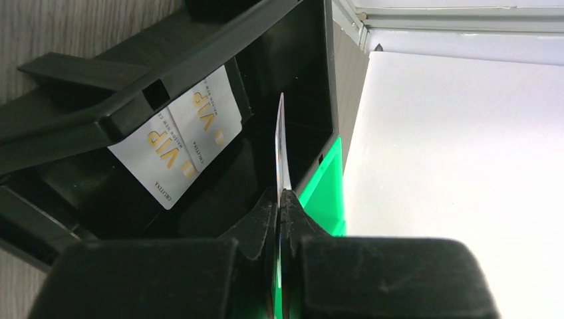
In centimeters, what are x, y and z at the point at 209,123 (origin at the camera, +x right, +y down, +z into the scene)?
(-4.8, -2.5, 19.0)

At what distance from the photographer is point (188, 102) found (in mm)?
171

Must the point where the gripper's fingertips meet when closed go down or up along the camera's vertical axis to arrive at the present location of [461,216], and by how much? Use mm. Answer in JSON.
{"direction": "down", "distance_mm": 77}

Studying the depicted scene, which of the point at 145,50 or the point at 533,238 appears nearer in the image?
the point at 145,50

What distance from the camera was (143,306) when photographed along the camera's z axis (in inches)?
1.18

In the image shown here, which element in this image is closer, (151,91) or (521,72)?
(151,91)

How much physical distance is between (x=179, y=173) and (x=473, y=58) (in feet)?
1.70

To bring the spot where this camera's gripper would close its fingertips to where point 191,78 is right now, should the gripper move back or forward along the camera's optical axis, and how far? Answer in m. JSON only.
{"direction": "back", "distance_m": 0.061}

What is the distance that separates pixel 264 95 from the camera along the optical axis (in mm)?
227

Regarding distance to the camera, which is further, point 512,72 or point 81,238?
point 512,72

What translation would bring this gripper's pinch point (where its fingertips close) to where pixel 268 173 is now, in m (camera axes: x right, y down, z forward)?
(-0.007, -0.009, 0.055)

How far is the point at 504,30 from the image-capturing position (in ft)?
1.39

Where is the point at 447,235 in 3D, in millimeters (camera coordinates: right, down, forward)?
(295, 132, 506)

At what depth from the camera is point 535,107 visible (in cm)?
44.0

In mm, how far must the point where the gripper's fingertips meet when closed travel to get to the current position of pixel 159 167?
72

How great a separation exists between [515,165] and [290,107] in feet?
1.44

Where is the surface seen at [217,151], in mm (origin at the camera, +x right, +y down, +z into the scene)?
(-46, -7, 204)

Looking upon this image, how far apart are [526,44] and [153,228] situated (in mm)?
555

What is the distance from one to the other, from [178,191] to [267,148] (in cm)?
7.1

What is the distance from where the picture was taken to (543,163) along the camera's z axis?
0.44 meters

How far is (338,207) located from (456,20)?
1.234ft

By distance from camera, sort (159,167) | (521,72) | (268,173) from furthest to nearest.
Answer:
1. (521,72)
2. (268,173)
3. (159,167)

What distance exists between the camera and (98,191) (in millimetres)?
147

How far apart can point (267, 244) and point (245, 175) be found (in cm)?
12.9

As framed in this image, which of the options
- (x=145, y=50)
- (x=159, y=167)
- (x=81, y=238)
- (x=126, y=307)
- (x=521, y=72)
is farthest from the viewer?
(x=521, y=72)

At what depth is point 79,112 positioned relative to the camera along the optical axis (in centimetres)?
7.2

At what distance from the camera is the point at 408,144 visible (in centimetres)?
52.5
